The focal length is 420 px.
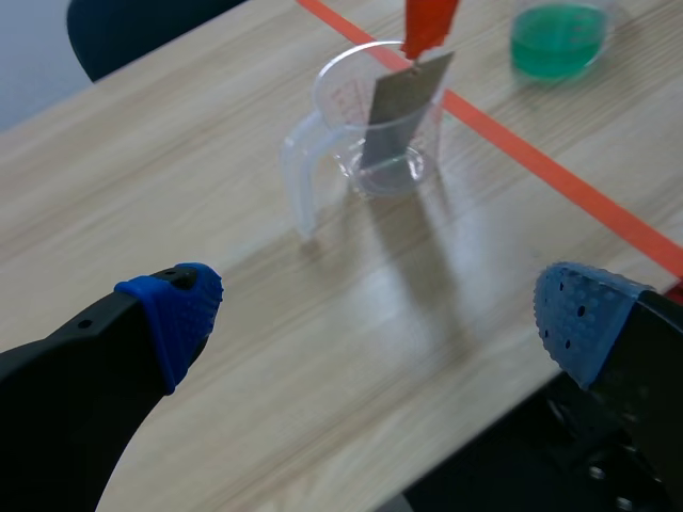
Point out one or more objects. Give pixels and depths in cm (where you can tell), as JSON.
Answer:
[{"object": "clear measuring cup", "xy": [379, 128]}, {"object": "metal strip", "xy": [404, 112], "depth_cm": 25.8}]

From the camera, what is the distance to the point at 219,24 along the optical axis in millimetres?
548

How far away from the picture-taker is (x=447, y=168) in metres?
0.342

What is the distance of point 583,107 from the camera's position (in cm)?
34.5

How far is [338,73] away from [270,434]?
26.0 cm

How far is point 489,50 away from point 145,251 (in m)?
0.373

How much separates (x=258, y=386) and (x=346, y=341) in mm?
66

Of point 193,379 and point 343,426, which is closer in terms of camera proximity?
point 343,426

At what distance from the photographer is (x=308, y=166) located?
0.290 metres

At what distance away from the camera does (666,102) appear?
329 mm

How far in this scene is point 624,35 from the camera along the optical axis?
1.234ft

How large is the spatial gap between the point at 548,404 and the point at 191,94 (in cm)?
46.7

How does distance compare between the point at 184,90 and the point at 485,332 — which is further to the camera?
the point at 184,90

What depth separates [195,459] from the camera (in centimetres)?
26.4

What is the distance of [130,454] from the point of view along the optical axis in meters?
0.274

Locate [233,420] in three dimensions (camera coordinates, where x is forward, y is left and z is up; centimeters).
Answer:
(27.2, 7.3, -10.2)

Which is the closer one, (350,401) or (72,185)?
(350,401)

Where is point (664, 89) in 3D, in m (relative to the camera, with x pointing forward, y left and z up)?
(0.336, -0.258, 0.142)
